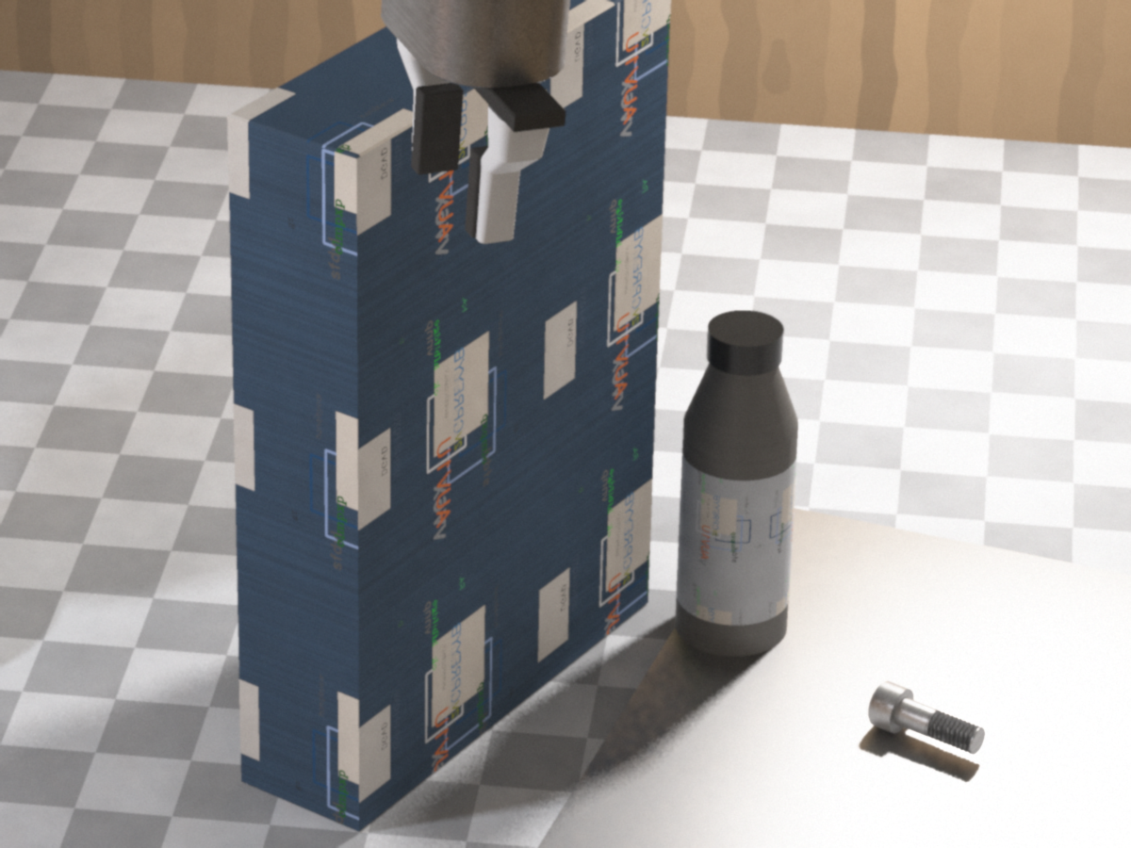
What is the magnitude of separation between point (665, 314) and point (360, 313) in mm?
485

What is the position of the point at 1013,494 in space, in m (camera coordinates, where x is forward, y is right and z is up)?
(1.790, 0.193, -0.030)

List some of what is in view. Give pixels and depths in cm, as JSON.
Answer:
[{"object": "bolt", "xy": [921, 718], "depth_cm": 161.3}, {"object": "bottle", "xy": [737, 492], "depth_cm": 163.3}]

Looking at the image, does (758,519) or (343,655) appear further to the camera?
(758,519)

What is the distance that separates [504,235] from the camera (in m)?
1.324

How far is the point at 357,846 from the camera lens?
1.556 metres

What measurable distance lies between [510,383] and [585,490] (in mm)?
90

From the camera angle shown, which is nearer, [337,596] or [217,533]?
[337,596]

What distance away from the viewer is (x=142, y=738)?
161.5 centimetres

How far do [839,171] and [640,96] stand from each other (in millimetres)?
494

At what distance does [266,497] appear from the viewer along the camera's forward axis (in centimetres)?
151.7

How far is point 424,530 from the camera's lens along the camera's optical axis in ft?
5.040

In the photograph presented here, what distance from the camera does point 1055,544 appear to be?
1755mm

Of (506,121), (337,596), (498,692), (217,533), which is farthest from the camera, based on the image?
(217,533)

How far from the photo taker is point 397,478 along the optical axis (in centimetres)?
150.8

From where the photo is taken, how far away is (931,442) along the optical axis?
1.827 m

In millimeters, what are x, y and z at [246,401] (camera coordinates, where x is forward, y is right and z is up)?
(1502, -115, 8)

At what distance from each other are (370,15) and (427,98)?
29.83 inches
